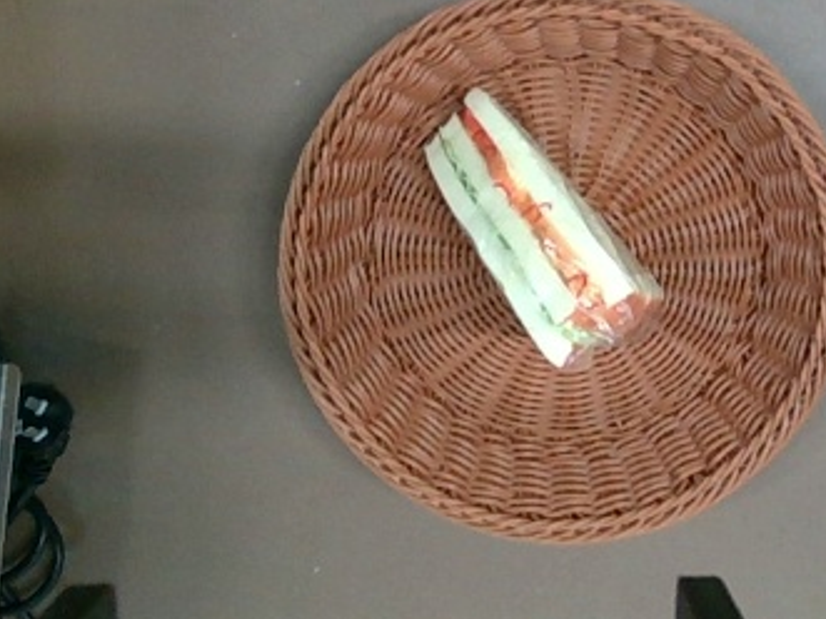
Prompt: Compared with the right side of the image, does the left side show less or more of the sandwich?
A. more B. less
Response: B

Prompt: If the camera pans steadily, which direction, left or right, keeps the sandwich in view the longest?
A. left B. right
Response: B

